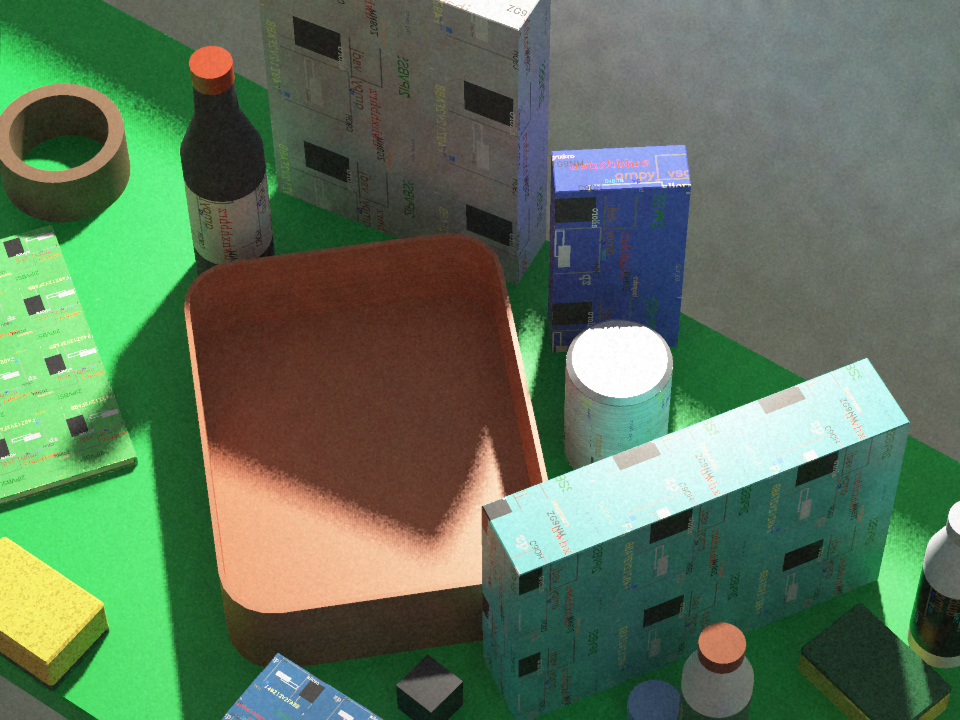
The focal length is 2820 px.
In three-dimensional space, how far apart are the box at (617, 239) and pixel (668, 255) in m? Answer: 0.04 metres.
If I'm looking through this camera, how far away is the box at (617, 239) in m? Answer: 1.98 metres.
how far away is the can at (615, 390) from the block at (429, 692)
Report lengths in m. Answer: 0.24 metres.
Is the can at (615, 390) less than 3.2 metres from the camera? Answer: Yep.
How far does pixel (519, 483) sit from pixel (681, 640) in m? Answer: 0.18 metres.
